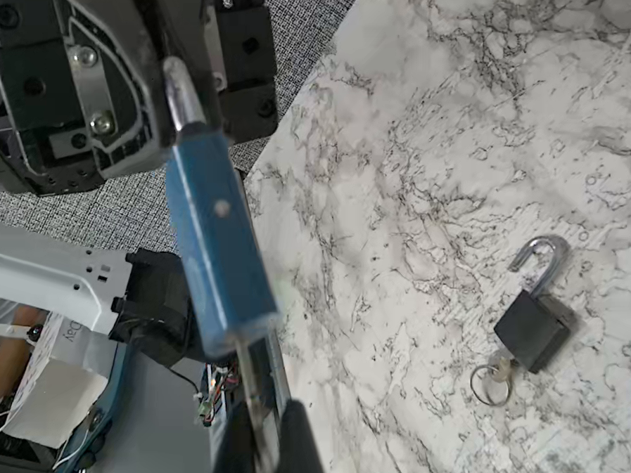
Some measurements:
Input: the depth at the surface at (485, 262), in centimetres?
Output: 31.8 centimetres
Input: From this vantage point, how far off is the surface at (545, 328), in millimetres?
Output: 263 millimetres
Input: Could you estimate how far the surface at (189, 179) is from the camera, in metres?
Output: 0.085 metres
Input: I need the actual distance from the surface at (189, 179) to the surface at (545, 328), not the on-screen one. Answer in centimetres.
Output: 23.2 centimetres
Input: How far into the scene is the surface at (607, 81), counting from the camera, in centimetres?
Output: 28.6 centimetres
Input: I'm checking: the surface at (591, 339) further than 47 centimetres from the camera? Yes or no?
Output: no
